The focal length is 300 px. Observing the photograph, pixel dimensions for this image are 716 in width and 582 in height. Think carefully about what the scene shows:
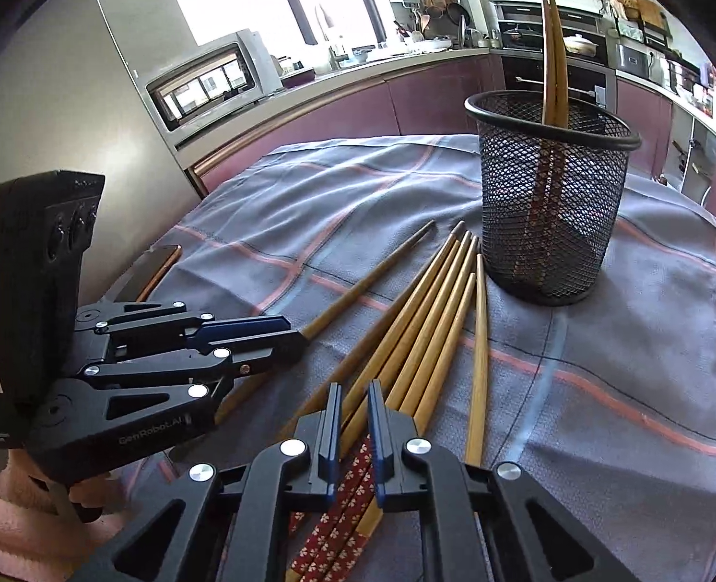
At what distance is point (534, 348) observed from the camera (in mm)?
120

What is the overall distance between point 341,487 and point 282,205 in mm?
261

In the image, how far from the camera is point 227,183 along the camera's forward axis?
1.278 feet

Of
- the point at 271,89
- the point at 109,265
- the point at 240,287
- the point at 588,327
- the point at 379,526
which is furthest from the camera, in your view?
the point at 271,89

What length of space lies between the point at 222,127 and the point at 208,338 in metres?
0.562

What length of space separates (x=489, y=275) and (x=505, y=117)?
9.5 cm

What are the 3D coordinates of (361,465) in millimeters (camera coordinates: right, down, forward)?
(2, 69, 103)

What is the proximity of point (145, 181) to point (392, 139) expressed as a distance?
384 millimetres

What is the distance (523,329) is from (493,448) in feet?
0.198

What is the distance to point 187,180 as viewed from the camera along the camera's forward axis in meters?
0.424

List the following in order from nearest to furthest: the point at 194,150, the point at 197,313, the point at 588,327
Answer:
the point at 588,327 < the point at 197,313 < the point at 194,150

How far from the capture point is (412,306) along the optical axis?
154 millimetres

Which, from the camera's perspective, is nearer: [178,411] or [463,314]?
[178,411]

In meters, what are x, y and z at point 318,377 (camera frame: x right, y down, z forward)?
(-0.020, 0.044, 0.144)

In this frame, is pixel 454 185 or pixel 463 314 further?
pixel 454 185

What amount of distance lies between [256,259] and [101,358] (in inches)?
6.15

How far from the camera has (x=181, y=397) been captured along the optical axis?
84mm

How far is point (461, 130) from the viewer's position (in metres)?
1.367

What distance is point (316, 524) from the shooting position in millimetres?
91

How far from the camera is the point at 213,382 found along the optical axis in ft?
0.342

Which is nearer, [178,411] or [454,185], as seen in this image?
[178,411]

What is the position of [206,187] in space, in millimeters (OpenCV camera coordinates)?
(-310, -222, 527)

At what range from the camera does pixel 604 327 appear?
4.46 inches
